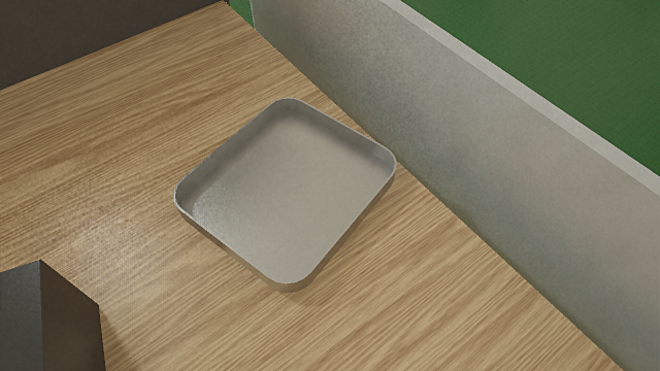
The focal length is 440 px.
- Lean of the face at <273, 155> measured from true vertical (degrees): 90
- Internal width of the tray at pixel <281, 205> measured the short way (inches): 8
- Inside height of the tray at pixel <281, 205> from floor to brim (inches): 1
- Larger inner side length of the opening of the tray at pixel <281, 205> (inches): 9
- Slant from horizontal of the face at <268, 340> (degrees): 0
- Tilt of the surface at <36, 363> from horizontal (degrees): 0
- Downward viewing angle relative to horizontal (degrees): 56
